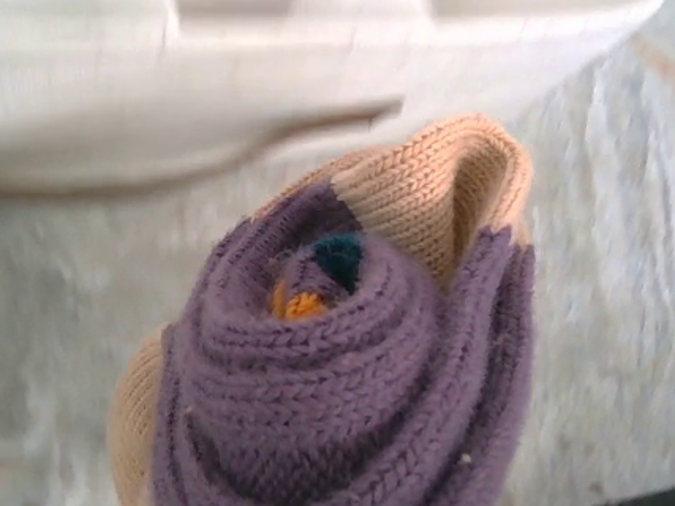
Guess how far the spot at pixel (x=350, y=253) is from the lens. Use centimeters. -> Depth: 8.2 cm.
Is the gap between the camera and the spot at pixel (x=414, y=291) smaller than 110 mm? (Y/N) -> Y.
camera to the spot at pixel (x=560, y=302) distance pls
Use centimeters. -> It's about 28.9 cm away.
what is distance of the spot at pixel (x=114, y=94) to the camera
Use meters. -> Its depth is about 0.145 m.
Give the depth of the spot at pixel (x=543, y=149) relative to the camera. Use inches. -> I'd say 12.5 in.
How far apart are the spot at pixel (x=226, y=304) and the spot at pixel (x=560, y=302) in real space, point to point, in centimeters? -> About 24.6 cm.
